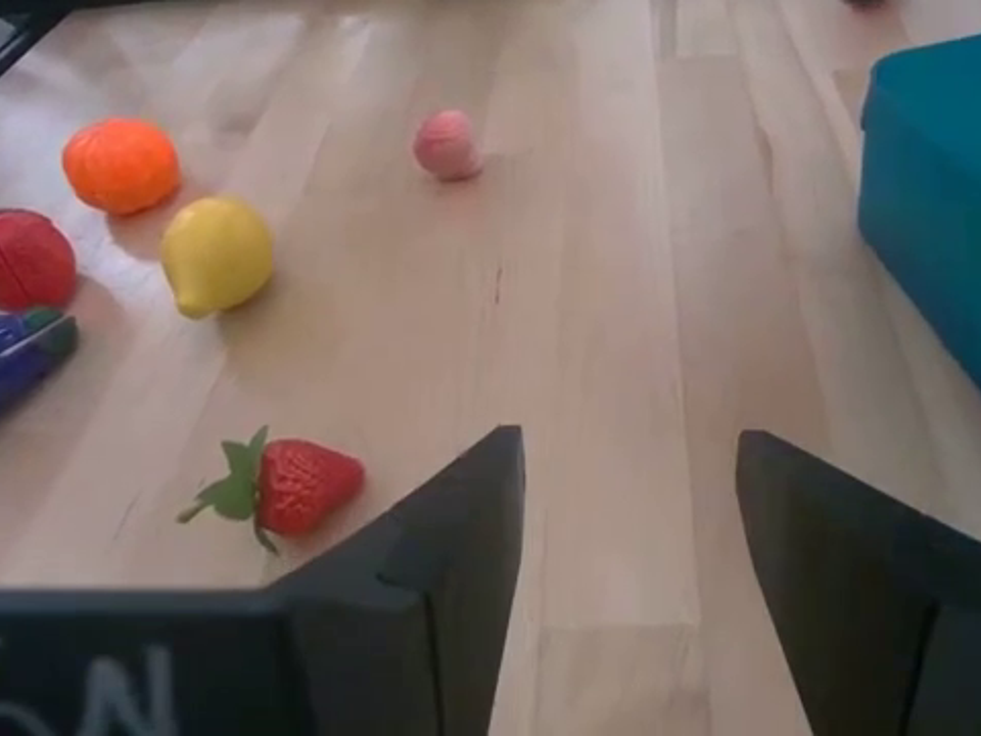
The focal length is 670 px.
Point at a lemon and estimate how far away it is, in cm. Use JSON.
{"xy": [219, 264], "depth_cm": 27.4}
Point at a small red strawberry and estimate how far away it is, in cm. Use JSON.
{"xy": [295, 481], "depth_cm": 21.1}
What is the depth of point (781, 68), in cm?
36.9
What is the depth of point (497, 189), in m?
0.330
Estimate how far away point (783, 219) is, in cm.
29.4
